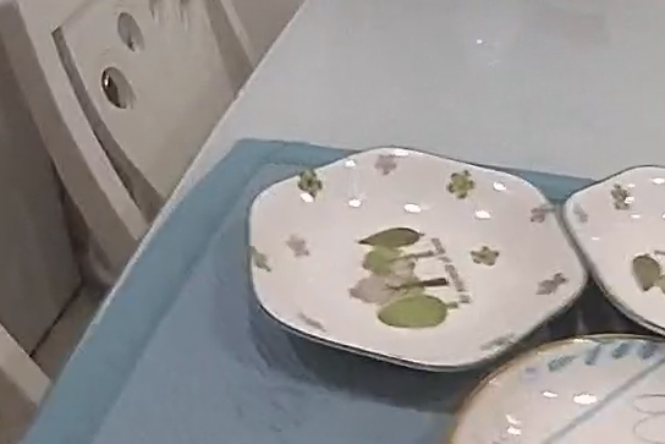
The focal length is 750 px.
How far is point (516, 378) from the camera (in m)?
0.344
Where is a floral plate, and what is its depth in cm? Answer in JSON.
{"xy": [391, 255], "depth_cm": 44.1}
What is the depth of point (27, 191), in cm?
119.2
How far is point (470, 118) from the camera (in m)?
0.595
